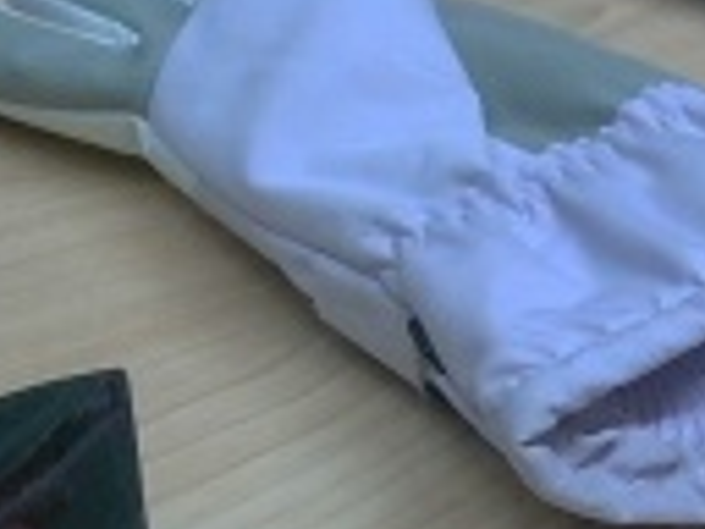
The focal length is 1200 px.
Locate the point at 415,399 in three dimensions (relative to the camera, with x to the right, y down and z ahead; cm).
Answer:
(1.1, 2.3, 20.7)

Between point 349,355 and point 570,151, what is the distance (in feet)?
0.178

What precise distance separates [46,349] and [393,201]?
70mm

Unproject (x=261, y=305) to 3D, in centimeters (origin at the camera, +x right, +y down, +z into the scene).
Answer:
(-1.6, 0.8, 23.5)

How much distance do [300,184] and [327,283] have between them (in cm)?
1.8

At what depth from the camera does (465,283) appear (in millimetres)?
175

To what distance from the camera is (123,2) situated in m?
0.301

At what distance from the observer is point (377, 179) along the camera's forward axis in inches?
8.15

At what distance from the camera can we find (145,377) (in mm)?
219

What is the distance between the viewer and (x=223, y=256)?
9.86 inches

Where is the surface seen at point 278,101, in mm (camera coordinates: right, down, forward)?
(-12, -29, 226)

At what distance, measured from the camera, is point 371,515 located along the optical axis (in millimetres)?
184

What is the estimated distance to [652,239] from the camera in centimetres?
17.5

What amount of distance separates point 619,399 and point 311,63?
9.6cm

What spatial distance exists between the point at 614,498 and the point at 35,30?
0.186 meters

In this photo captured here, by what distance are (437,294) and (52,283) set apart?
0.097m

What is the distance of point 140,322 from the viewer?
0.764ft

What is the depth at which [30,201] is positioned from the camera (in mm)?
274
